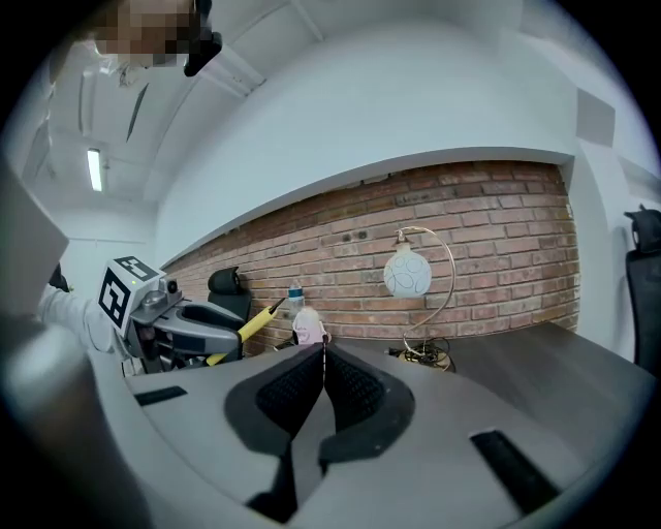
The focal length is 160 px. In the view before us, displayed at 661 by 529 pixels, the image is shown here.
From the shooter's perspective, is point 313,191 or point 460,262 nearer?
point 460,262

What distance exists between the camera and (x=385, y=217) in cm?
59.2

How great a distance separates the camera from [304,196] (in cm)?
68.7

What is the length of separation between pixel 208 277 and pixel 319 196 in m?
1.247

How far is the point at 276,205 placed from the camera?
73.2 centimetres

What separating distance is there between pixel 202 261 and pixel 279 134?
1.306 m

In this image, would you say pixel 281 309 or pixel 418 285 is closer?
pixel 418 285

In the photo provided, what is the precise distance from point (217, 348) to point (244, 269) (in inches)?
36.67

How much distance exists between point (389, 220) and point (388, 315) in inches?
14.93

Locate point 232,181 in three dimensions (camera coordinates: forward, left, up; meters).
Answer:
(0.839, 0.613, 0.540)

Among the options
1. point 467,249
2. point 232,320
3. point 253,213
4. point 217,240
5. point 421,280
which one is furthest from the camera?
point 217,240

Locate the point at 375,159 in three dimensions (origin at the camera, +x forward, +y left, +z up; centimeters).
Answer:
(47.4, -16.5, 37.1)

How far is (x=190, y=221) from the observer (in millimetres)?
1165

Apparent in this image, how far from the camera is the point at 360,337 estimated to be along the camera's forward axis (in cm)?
62.8

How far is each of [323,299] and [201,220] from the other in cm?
117.0

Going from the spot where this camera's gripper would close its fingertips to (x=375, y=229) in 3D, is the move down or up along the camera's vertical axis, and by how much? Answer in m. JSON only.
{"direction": "up", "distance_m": 0.197}

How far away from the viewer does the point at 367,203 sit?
624mm

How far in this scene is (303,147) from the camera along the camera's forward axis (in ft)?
1.984

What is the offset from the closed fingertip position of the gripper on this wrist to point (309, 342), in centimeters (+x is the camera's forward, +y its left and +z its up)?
(42.5, 6.3, -22.8)

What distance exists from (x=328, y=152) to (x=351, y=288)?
0.574 metres

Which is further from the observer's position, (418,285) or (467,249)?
(467,249)

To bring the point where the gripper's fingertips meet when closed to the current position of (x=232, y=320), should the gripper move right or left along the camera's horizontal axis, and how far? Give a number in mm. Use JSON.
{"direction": "left", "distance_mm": 129}

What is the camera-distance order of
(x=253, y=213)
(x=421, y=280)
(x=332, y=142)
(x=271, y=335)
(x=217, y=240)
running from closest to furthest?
(x=421, y=280), (x=332, y=142), (x=253, y=213), (x=271, y=335), (x=217, y=240)

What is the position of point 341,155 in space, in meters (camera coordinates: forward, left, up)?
(0.527, -0.050, 0.423)

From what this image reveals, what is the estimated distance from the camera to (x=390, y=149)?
0.448 meters

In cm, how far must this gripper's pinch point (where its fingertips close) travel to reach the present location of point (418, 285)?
33.8

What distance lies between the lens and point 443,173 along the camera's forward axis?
1.590 feet
